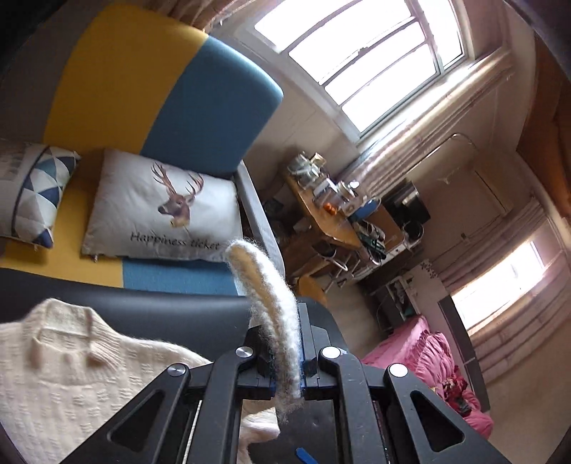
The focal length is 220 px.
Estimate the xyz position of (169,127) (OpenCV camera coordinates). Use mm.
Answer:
(-361, -385, 540)

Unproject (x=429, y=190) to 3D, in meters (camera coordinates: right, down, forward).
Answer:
(1.721, -0.715, 2.135)

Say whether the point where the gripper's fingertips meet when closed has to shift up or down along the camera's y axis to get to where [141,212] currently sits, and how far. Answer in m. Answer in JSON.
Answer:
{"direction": "up", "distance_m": 0.132}

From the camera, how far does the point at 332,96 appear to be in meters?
1.014

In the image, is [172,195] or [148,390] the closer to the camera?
[148,390]

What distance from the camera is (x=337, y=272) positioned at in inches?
69.06

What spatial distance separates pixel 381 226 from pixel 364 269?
44.3 centimetres

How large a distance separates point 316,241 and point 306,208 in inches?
6.65

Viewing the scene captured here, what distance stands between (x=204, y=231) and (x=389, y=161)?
48.03 inches

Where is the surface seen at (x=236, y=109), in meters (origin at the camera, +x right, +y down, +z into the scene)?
(-0.163, -0.477, 0.620)

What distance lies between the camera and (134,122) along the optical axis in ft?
1.514

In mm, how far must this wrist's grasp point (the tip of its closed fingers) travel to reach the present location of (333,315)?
1699

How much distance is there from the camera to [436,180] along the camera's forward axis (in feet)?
6.491

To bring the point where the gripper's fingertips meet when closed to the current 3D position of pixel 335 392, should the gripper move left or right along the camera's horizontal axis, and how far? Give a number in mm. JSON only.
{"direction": "right", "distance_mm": 19}

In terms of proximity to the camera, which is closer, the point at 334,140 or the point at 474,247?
the point at 334,140

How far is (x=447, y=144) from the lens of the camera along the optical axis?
55.78 inches

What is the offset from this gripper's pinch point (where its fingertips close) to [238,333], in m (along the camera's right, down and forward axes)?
(-0.092, 0.132, 0.280)

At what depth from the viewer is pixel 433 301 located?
2201 millimetres

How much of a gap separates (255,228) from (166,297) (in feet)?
1.326

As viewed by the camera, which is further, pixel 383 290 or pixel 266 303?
pixel 383 290

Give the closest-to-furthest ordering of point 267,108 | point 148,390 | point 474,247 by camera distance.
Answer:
point 148,390
point 267,108
point 474,247

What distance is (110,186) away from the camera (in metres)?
0.429

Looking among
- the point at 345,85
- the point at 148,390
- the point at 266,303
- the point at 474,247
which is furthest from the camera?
the point at 474,247

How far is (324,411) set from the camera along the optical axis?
418 mm

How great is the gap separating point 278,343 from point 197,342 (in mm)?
321

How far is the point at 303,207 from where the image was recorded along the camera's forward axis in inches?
41.00

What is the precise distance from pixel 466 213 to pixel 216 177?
2.875 meters
